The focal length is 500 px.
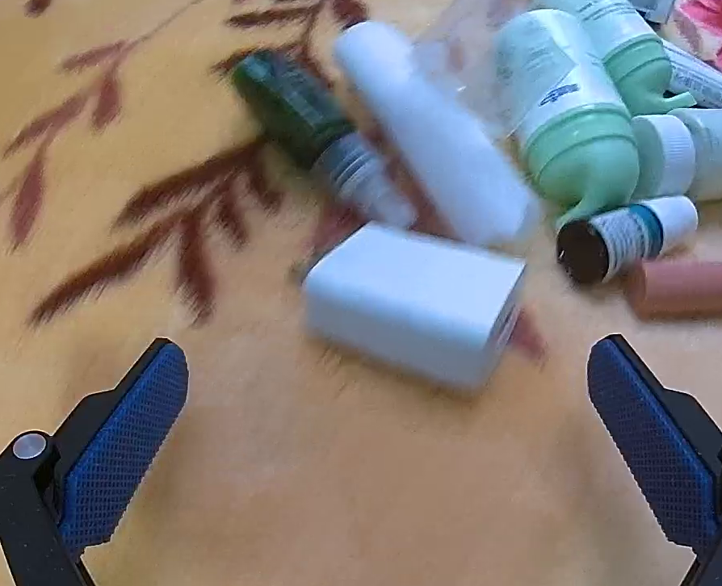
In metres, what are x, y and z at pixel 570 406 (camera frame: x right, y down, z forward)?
(0.056, 0.033, 0.125)

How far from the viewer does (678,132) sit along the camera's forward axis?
6.27 inches

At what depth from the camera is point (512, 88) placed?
178 millimetres

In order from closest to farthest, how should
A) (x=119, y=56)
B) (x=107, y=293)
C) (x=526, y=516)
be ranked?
(x=526, y=516) → (x=107, y=293) → (x=119, y=56)

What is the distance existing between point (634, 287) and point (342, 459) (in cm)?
10.5

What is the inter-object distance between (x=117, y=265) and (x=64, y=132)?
0.086m

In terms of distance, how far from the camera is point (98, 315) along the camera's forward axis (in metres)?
0.146

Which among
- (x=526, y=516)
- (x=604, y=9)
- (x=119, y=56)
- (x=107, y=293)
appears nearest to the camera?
(x=526, y=516)

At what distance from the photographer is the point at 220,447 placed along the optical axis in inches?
4.87

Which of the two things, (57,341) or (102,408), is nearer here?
(102,408)

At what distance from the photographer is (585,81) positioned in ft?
0.520

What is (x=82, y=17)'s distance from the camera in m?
0.231

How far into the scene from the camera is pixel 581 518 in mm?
106

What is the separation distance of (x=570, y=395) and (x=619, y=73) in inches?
5.88

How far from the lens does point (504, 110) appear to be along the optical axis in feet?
0.590

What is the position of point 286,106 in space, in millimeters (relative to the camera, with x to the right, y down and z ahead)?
(-27, -65, 166)

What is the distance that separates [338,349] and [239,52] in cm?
15.5

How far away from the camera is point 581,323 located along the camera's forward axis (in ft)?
0.471

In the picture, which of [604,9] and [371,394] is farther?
[604,9]

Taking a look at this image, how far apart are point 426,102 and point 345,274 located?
7.6 centimetres

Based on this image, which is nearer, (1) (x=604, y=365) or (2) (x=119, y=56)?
(1) (x=604, y=365)

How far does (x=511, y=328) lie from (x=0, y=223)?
19.8 centimetres

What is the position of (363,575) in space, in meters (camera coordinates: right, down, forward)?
(0.000, 0.067, 0.104)
